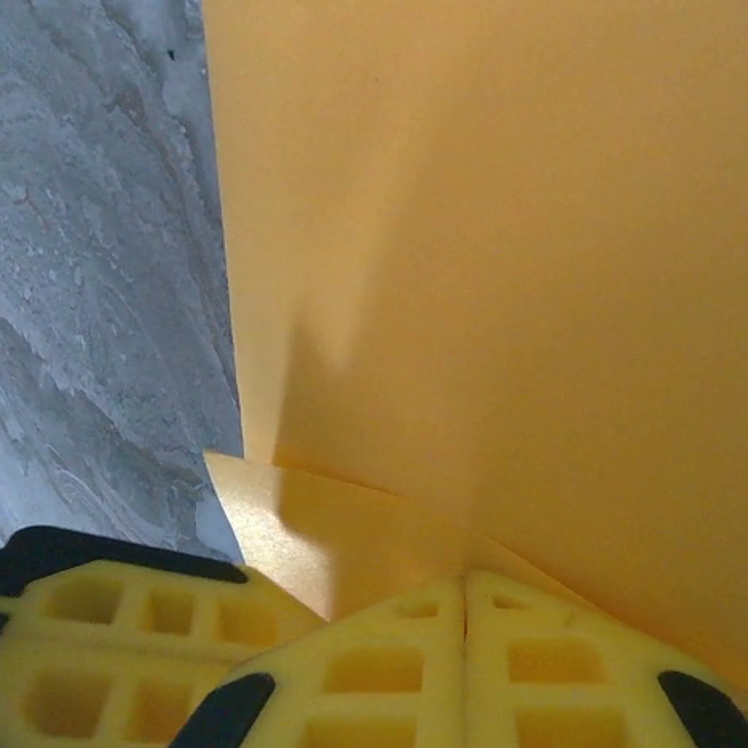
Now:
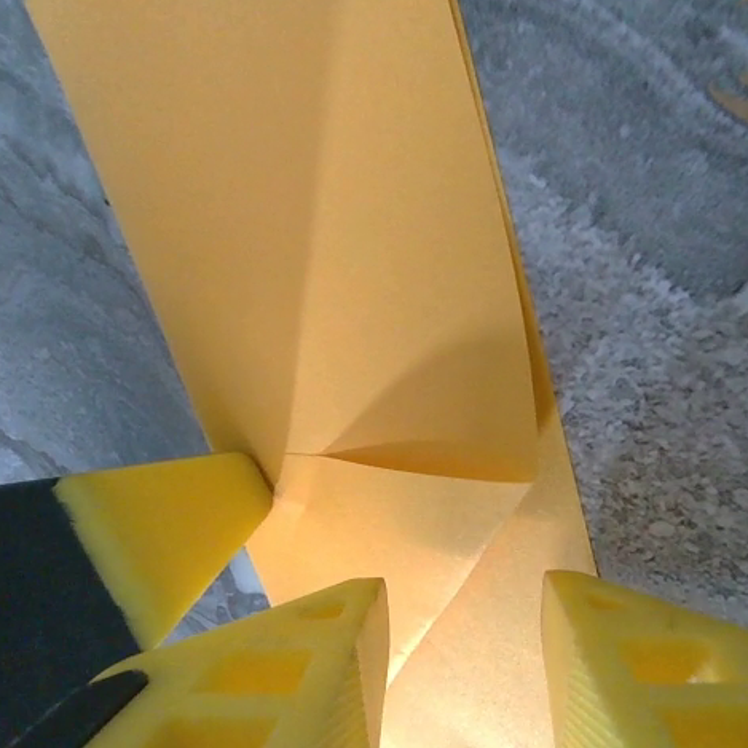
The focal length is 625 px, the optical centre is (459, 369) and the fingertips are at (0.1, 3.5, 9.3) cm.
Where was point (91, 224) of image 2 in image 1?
[138, 71]
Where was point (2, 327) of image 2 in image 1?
out of view
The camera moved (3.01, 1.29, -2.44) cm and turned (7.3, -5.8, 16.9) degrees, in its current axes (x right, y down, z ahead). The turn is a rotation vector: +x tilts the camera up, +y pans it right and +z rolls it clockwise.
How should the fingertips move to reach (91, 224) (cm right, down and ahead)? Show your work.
Match in image 1: (138, 71)
Lens distortion: small
Corrected for the turn = (138, 71) rotated by (-7.3, 5.8, -16.9) degrees = (170, 260)
Disparity in x = 170 - 91 = 79 px
Pixels from centre = 170 - 459 = -289 px
Depth = (focal length × move right - pixels from centre × move ahead) / disparity = (625 × 3.01 - (-289) × (-2.44)) / 79 = (1881.25 - 705.16) / 79 = 1176.09 / 79 = 14.9 cm
Right of the camera = (x - centre x) × depth / focal length = (91 - 459) × 14.9 / 625 = -8.8 cm
Down from the camera = (y - centre y) × depth / focal length = (224 - 369) × 14.9 / 625 = -3.5 cm
Offset = (right, down, depth) - fingertips = (-8.8, -3.5, 14.9) - (0.1, 3.5, 9.3) = (-8.9, -7.0, 5.6) cm
Between the fingers? no
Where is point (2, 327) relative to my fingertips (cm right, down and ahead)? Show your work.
Match in image 1: out of view, so can't triangulate
Depth ≈ 21.6 cm
Right of the camera ≈ -16.0 cm
Down from the camera ≈ -1.5 cm
Offset = (right, down, depth) - fingertips = (-16.0, -1.5, 21.6) - (0.1, 3.5, 9.3) = (-16.1, -5.0, 12.3) cm
Between the fingers? no
